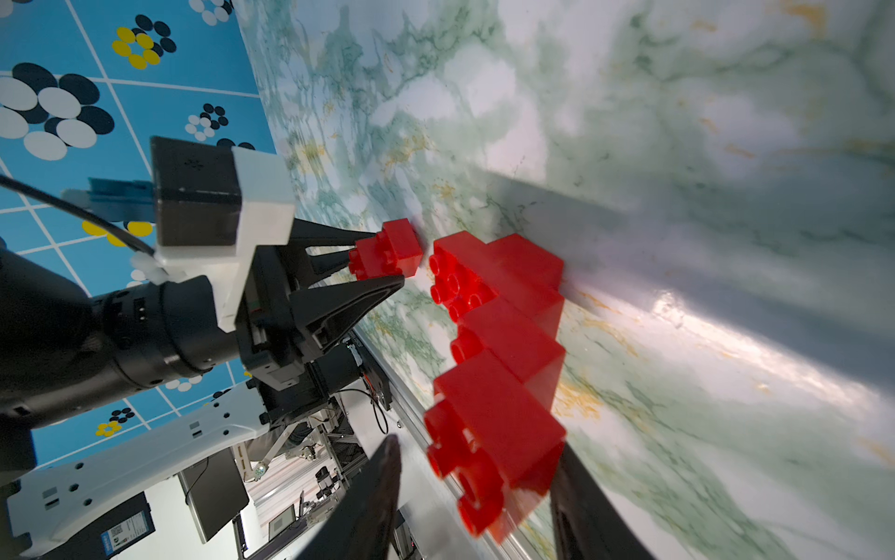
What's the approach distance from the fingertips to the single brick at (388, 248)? 5.8 inches
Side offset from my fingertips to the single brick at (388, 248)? left by 2.2 inches
